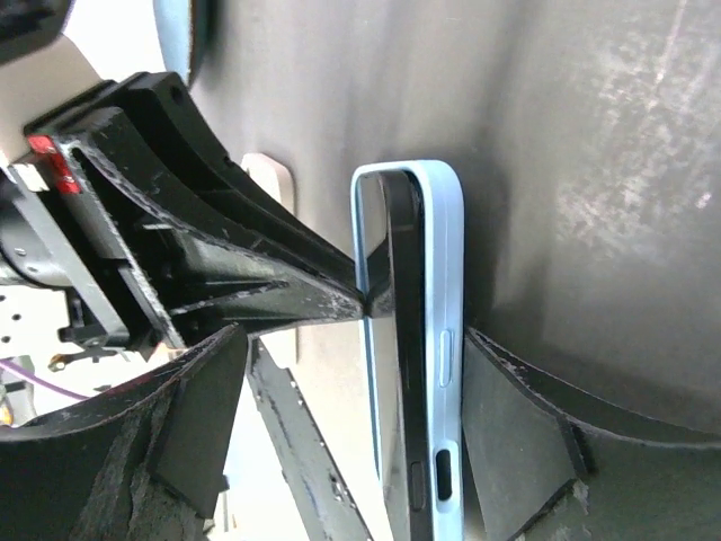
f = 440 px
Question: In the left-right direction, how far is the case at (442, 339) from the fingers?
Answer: 2.7 cm right.

